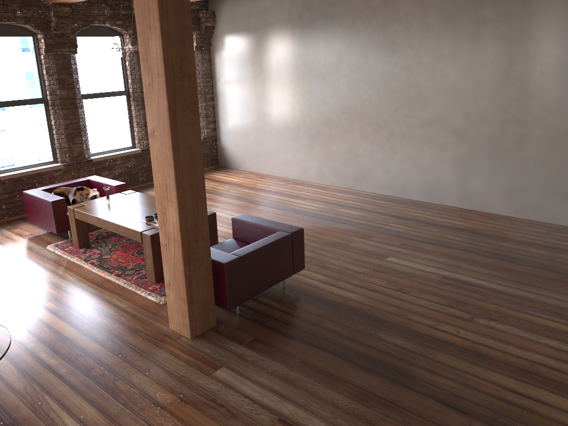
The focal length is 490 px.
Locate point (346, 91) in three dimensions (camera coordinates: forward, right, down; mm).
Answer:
(8043, 1021, -1612)

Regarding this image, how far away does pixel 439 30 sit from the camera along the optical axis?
6843mm

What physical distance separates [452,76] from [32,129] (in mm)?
6355

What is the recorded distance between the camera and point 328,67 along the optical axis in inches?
322

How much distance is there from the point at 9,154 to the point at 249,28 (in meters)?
4.59

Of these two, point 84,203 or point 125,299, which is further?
point 84,203

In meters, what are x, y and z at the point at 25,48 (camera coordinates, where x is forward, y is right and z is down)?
(7.43, -3.91, -2.14)

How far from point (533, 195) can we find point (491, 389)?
153 inches

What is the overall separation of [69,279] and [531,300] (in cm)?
468

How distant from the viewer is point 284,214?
7225 mm

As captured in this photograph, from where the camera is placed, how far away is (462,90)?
6.82 meters

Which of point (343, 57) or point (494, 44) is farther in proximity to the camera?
point (343, 57)

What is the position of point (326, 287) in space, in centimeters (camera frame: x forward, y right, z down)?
(495, 43, 97)

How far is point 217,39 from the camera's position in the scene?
9.70 metres

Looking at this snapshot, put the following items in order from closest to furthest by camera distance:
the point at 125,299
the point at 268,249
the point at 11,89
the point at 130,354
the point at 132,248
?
1. the point at 130,354
2. the point at 268,249
3. the point at 125,299
4. the point at 132,248
5. the point at 11,89

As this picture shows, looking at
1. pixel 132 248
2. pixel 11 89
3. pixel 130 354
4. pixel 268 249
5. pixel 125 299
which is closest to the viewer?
pixel 130 354

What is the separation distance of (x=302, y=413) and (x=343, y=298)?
1600 mm

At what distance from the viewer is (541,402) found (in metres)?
3.24

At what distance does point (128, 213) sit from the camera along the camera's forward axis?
5.71 metres

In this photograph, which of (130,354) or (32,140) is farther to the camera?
(32,140)

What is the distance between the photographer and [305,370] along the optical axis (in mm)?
3658

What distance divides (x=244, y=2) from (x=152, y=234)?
5621 mm

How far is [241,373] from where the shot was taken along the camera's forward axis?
3.65m
